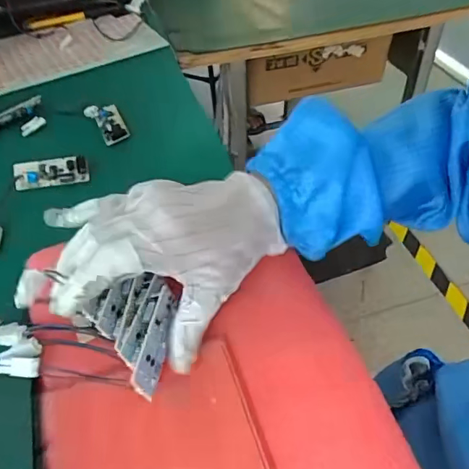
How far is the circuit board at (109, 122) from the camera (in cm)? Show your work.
Endpoints: (92, 105), (119, 142)
Actual size ≈ 4.8 cm
Size in the image = √((119 − 92)² + (142 − 105)²) = 46 px
Focal length ≈ 470 px
Distance = focal length × actual size ÷ size in the image = 470 × 4.8 ÷ 46 = 49.0 cm
